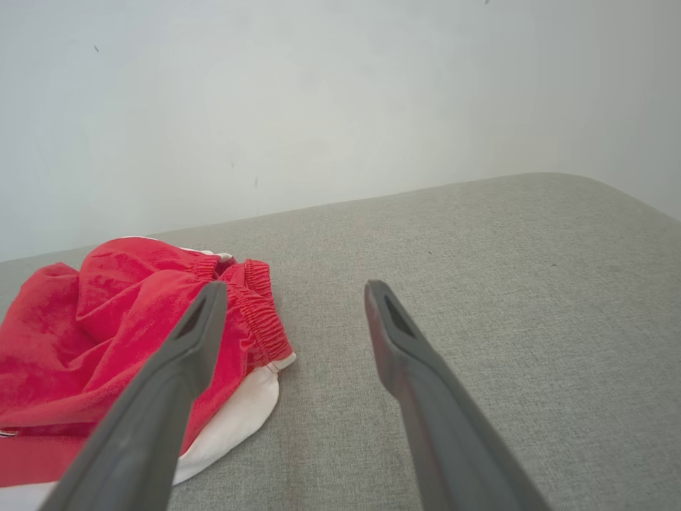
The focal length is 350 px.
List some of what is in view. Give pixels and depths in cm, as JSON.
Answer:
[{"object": "garment", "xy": [89, 368], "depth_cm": 17.8}]

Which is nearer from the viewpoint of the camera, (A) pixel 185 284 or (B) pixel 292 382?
(A) pixel 185 284

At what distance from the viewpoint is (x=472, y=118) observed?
0.536 metres

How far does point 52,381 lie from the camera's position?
0.551ft

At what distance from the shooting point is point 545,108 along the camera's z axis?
21.10 inches

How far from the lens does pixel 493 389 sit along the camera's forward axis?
0.192 meters

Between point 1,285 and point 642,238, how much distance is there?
24.75 inches

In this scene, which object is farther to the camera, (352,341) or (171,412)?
(352,341)

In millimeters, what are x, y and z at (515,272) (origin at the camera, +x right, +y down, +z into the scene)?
(127, 13, 266)

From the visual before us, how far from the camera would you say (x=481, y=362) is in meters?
0.206

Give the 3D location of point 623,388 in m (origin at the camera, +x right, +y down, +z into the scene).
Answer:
(0.144, 0.068, 0.186)

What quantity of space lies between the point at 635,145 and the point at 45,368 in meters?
0.774

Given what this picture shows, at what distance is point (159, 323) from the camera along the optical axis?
17.1 cm

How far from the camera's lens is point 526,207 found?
35.8 cm

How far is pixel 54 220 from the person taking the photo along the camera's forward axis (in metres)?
0.568

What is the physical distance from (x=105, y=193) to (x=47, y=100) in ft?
0.518

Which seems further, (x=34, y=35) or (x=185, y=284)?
(x=34, y=35)

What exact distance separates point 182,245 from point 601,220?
0.413 meters
